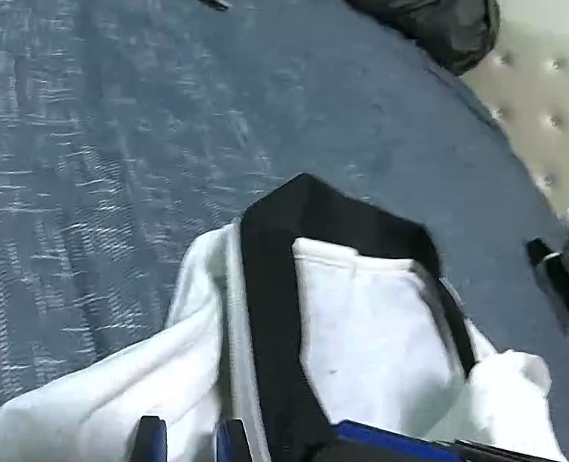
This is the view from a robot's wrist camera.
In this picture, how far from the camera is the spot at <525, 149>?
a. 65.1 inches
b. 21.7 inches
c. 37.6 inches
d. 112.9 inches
c. 37.6 inches
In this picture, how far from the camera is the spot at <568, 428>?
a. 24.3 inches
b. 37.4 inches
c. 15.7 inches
c. 15.7 inches
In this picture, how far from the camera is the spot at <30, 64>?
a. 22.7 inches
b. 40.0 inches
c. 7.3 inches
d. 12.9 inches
c. 7.3 inches
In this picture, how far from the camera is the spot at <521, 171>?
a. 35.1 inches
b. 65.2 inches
a. 35.1 inches
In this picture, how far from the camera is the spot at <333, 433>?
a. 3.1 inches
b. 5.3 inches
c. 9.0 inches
b. 5.3 inches
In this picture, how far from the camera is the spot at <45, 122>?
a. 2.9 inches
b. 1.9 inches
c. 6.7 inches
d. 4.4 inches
c. 6.7 inches
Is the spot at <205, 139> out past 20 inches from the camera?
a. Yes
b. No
b. No
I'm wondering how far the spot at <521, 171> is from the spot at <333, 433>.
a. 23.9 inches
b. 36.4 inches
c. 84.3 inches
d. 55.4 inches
b. 36.4 inches
